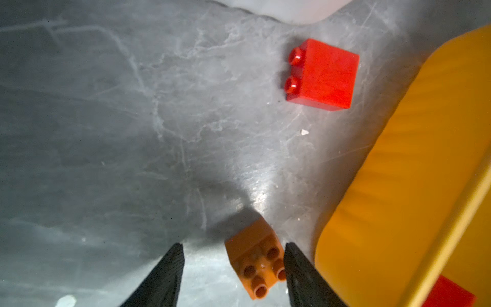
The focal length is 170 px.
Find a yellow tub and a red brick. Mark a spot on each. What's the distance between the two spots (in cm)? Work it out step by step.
Yellow tub: at (398, 186), depth ≈ 10.0 cm
Red brick: at (324, 76), depth ≈ 10.4 cm
Offset across the image ≈ 7.4 cm
Depth offset = 10.4 - 10.0 = 0.4 cm
Straight-line distance = √(offset across the image² + depth offset²) = √(7.4² + 0.4²) = 7.4 cm
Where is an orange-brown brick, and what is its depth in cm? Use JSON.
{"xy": [255, 263], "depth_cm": 10.0}
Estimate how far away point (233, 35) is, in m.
0.10
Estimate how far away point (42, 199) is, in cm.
8.9
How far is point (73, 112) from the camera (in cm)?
8.8
